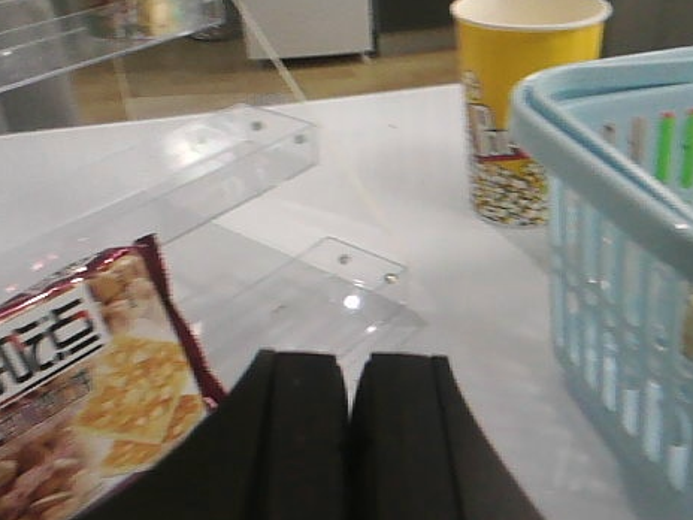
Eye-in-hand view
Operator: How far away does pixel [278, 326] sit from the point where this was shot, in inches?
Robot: About 21.2in.
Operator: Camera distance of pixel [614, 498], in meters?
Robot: About 0.395m.
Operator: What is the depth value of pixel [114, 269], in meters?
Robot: About 0.385m.
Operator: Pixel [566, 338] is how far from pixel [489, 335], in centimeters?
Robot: About 8.1cm.
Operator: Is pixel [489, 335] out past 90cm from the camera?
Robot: Nope.
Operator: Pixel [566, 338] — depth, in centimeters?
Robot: About 44.3cm.
